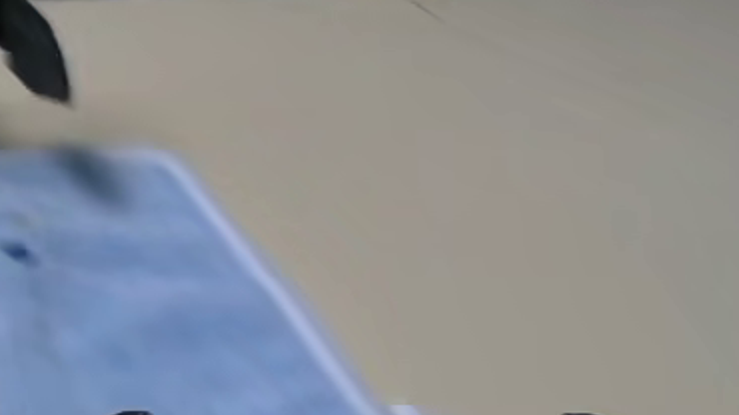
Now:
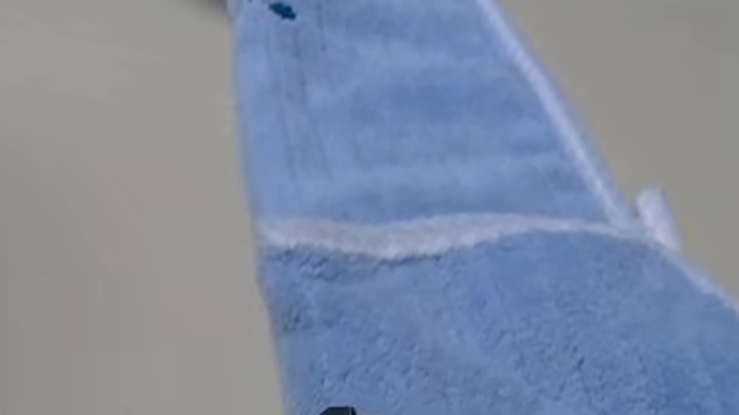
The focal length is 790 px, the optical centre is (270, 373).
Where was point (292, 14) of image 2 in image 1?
[27, 256]
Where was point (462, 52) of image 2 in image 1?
[207, 278]
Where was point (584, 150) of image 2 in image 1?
[338, 366]
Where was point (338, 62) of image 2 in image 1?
[83, 302]
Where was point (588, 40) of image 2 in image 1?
[322, 252]
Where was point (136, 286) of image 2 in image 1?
out of view
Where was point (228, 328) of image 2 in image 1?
out of view
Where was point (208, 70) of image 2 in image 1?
out of view
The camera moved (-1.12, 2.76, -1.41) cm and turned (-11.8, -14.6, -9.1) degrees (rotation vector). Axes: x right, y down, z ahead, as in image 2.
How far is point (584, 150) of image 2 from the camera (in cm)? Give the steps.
In image 1: (338, 366)
Lens distortion: small
Without the rotation = (338, 366) rotated by (11.8, 14.6, 9.1) degrees = (568, 224)
Disparity in y = 224 − 150 = 74 px
Pixels from centre = 224 − 373 = -149 px
Depth = (focal length × move down − pixels from centre × move ahead) / disparity = (790 × 2.76 − (-149) × (-1.41)) / 74 = (2180.4 − 210.09) / 74 = 1970.31 / 74 = 26.6 cm
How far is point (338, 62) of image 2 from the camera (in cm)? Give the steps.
In image 1: (83, 302)
Lens distortion: small
Without the rotation = (83, 302) rotated by (11.8, 14.6, 9.1) degrees = (311, 123)
Disparity in y = 123 − 62 = 61 px
Pixels from centre = 123 − 373 = -250 px
Depth = (focal length × move down − pixels from centre × move ahead) / disparity = (790 × 2.76 − (-250) × (-1.41)) / 61 = (2180.4 − 352.5) / 61 = 1827.9 / 61 = 30.0 cm
